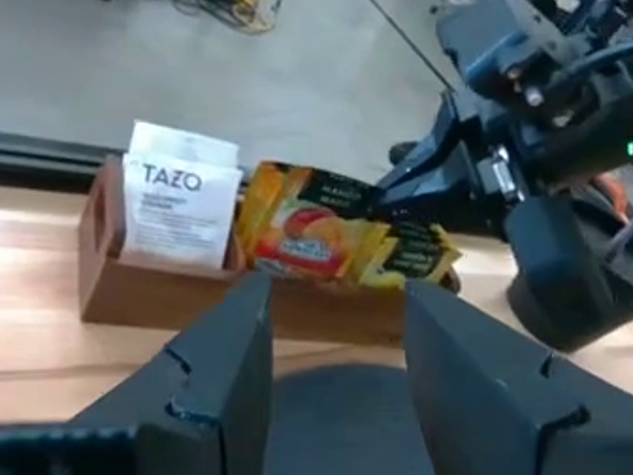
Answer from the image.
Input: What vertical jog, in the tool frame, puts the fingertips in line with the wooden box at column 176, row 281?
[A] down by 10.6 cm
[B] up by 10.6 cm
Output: A
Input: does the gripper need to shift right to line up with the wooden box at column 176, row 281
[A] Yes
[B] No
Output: B
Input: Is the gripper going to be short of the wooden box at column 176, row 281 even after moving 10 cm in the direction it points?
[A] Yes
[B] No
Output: A
